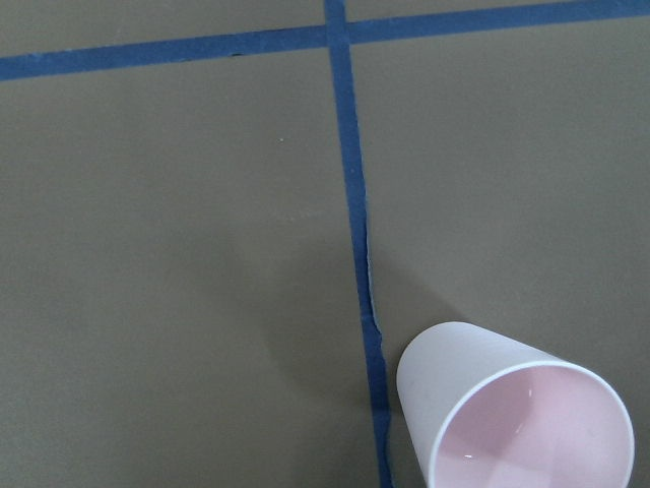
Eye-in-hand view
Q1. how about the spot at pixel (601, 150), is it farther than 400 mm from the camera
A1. Nope.

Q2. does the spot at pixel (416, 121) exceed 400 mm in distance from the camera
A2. Nope.

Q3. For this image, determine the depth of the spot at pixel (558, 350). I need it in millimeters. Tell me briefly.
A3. Relative to the camera, the spot at pixel (558, 350) sits at a depth of 251 mm.

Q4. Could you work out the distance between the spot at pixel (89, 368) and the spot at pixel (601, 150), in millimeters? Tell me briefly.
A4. The spot at pixel (89, 368) and the spot at pixel (601, 150) are 274 mm apart.

